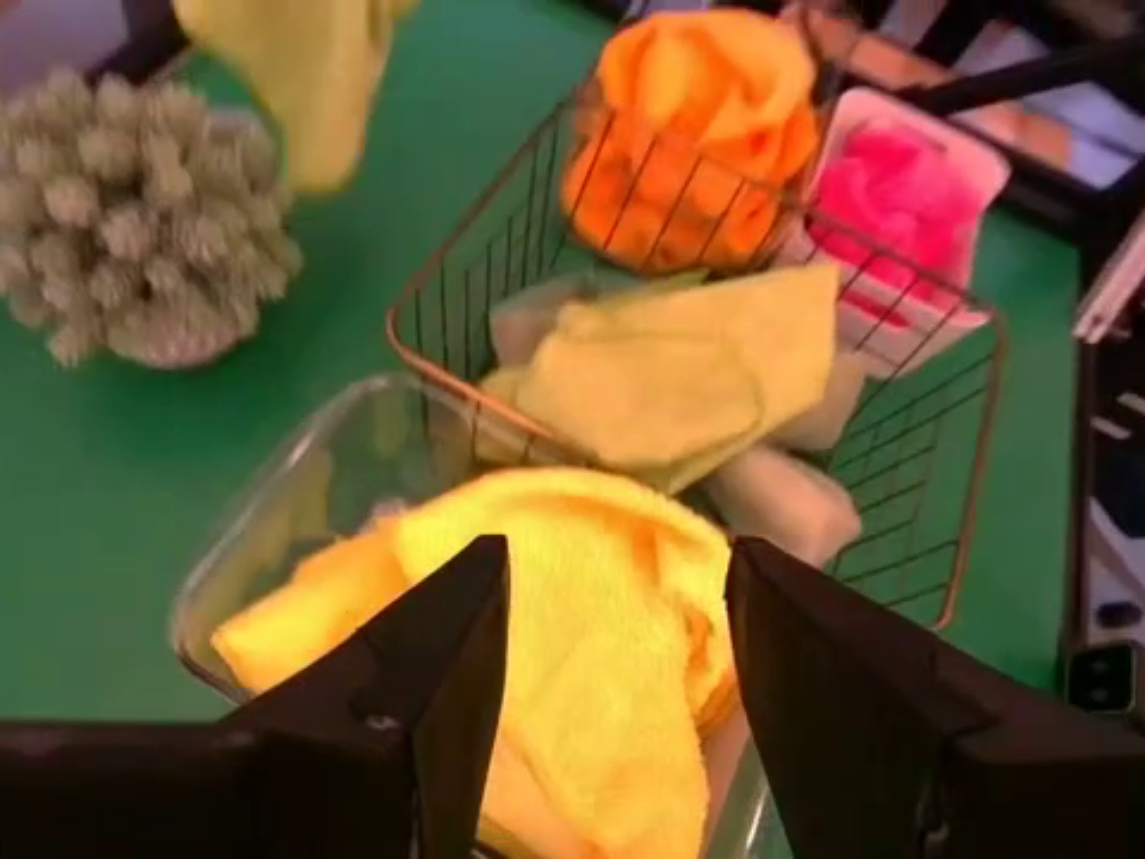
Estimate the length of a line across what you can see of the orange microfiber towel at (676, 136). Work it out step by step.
True span ≈ 15.4 cm
Edges: (581, 114), (801, 166)
Span in the image = √((801 − 581)² + (166 − 114)²) = 226 px
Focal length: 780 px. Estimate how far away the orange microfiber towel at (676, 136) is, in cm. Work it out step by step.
Distance from the camera = focal length × true span / span in the image = 780 × 15.4 / 226 = 53.2 cm
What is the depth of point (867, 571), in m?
0.474
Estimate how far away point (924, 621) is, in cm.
46.9
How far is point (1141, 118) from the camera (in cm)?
80.2
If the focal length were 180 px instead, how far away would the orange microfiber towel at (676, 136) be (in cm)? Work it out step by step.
Distance from the camera = focal length × true span / span in the image = 180 × 15.4 / 226 = 12.3 cm
